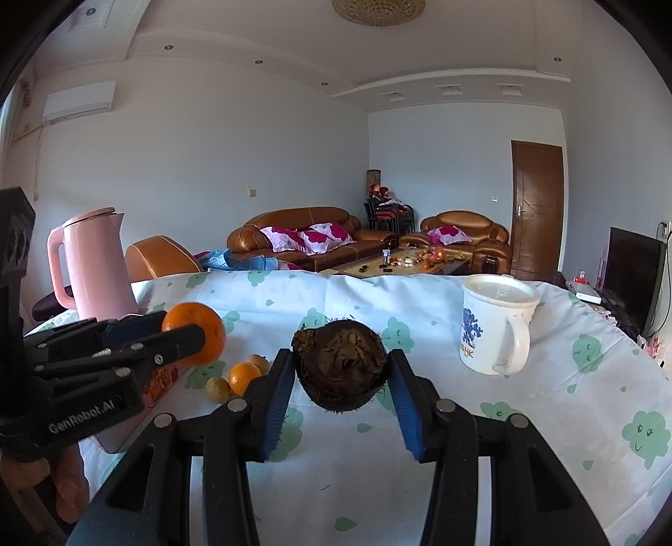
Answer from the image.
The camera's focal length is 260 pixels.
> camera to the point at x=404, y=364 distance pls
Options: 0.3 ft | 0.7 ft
0.3 ft
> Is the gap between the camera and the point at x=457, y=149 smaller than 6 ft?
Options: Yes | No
No
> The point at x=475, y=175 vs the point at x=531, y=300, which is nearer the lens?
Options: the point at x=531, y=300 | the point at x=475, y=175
the point at x=531, y=300
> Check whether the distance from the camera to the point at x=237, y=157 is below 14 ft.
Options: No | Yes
Yes
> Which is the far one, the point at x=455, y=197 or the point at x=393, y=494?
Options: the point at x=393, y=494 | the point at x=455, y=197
the point at x=455, y=197
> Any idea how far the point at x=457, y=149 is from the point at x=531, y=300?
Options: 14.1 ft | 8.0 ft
14.1 ft
